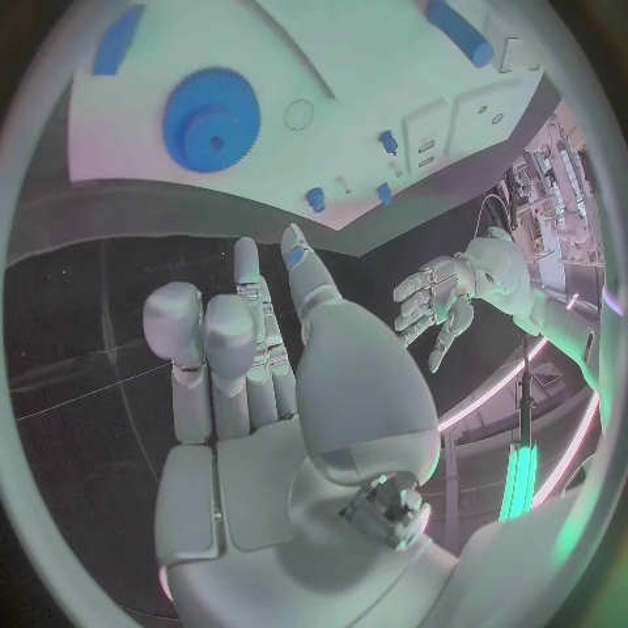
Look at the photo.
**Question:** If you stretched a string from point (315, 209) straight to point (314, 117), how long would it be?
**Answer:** approximately 4.1 inches

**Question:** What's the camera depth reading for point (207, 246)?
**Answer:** approximately 22.9 inches

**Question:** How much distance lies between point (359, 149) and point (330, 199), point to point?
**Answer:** approximately 3.4 inches

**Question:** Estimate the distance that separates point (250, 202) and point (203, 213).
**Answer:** approximately 2.1 inches

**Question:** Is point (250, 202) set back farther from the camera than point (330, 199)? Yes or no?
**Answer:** no

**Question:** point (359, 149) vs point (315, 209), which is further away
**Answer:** point (315, 209)

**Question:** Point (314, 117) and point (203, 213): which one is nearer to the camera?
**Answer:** point (314, 117)

